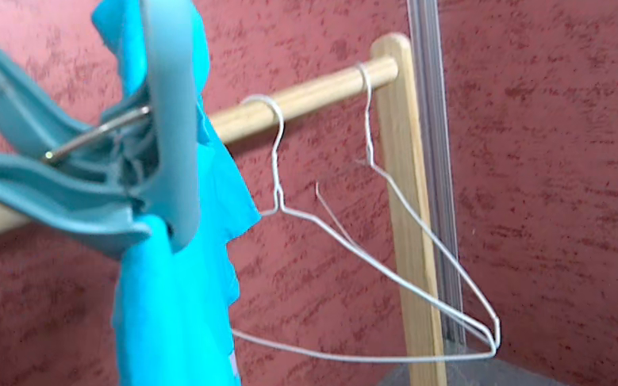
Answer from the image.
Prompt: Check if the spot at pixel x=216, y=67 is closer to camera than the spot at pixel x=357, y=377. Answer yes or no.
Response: yes

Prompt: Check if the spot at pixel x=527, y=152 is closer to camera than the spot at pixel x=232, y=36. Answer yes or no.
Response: no

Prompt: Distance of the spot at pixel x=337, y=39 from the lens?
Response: approximately 82.9 centimeters

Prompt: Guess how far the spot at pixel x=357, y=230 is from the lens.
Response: approximately 92.3 centimeters

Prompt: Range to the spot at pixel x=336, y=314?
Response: approximately 90.8 centimeters

